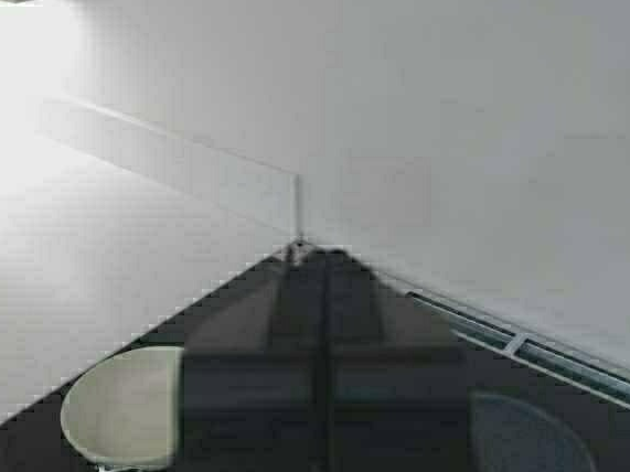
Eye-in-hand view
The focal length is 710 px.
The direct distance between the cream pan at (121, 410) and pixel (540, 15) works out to 0.580 m.
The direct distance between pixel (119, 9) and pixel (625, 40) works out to 0.732 m.
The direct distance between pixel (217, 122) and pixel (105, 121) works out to 0.271 m.
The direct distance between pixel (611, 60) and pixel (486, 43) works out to 0.131 m.
